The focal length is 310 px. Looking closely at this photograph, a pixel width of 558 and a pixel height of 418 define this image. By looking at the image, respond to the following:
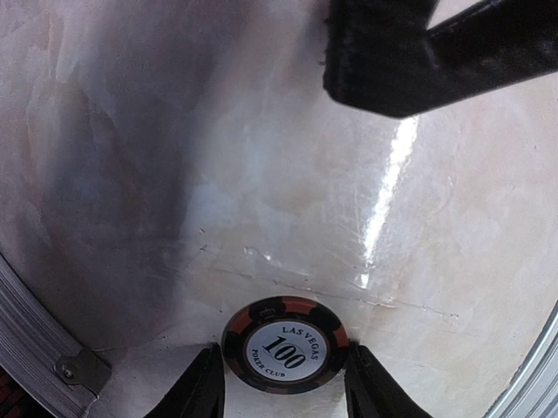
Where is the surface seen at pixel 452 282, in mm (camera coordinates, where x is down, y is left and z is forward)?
(24, -57, 89)

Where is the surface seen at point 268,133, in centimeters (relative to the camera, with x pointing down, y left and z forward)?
(-2.0, 0.3, 7.9)

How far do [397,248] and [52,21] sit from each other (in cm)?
13.4

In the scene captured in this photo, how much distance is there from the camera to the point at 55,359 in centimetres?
7.9

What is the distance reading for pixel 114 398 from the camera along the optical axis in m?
0.102

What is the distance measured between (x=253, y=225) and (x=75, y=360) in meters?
0.084

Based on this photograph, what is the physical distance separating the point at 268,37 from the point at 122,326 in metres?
0.103

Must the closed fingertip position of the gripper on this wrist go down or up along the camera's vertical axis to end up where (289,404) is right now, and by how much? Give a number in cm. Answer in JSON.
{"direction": "down", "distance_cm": 2.3}

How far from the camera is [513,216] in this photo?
84 mm

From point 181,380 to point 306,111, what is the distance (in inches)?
3.12

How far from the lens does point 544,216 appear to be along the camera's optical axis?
8.4 centimetres

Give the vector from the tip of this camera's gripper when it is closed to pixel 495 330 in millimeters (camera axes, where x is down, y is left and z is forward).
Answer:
(-3, -84, 0)

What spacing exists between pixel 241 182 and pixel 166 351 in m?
0.065

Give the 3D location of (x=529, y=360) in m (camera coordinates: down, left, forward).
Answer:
(0.072, -0.118, 0.099)

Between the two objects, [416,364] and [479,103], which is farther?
[416,364]

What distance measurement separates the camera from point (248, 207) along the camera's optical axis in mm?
84

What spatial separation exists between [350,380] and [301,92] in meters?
0.090

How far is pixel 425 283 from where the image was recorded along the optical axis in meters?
0.089

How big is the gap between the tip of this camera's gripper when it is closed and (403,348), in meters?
0.042

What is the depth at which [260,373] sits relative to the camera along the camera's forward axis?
9.2 centimetres

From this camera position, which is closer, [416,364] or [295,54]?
[295,54]

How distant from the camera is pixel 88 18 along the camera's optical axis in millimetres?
70

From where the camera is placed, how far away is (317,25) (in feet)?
0.238

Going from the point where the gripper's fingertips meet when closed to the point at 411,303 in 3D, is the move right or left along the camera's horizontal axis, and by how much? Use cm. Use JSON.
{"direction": "right", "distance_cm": 4.1}
